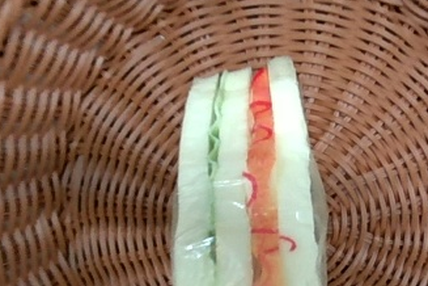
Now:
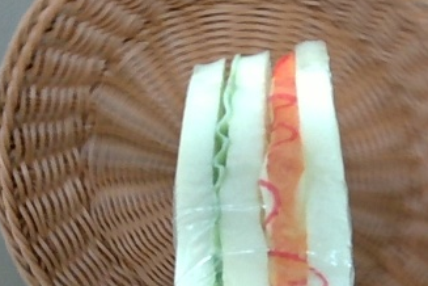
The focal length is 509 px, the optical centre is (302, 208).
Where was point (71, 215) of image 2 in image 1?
[41, 264]
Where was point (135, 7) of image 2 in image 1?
out of view
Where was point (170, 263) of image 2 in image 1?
out of view
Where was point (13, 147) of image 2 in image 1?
out of view
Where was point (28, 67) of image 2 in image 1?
out of view
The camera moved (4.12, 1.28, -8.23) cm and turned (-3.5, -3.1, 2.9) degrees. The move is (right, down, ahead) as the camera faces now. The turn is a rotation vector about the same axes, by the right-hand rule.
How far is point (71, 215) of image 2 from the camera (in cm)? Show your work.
Same point in image 1: (41, 264)
Lens distortion: small
Corrected for the turn = (41, 264) rotated by (3.5, 3.1, -2.9) degrees = (78, 244)
Shift in y = 244 - 215 = 29 px
Pixels from centre = 244 - 208 = 36 px
Depth = (focal length × move down - pixels from centre × move ahead) / shift = (509 × 1.28 - 36 × (-8.23)) / 29 = (651.52 - (-296.28)) / 29 = 947.8 / 29 = 32.7 cm
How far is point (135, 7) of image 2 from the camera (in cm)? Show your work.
Same point in image 1: out of view, so can't triangulate
Estimated depth ≈ 29.5 cm
